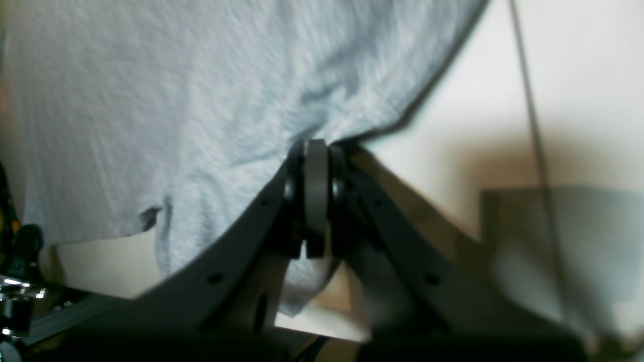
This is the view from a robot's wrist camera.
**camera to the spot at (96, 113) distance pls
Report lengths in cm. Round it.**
26

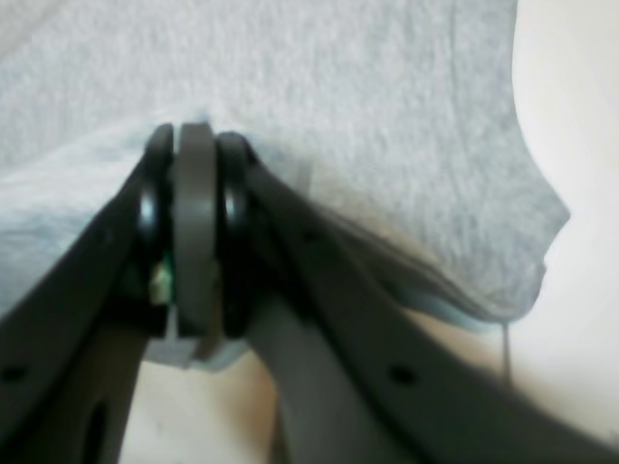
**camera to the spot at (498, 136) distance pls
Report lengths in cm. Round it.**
20

